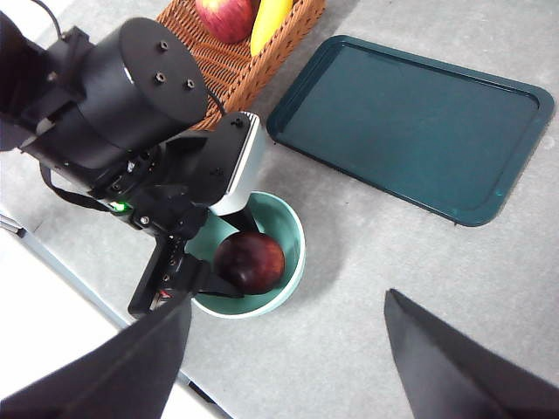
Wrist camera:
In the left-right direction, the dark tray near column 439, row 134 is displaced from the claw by 6.1 in right.
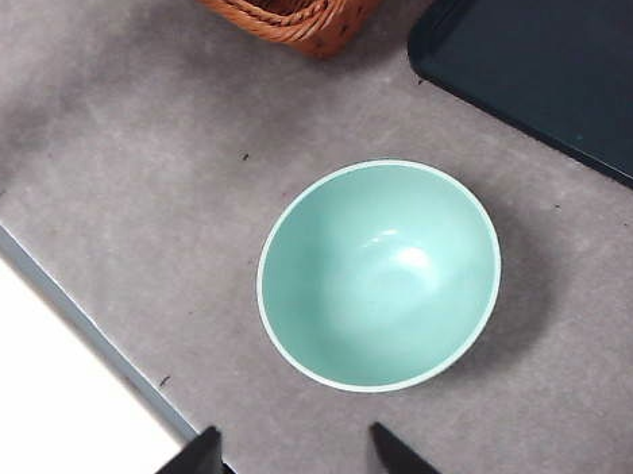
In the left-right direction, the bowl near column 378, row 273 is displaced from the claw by 2.0 in right.
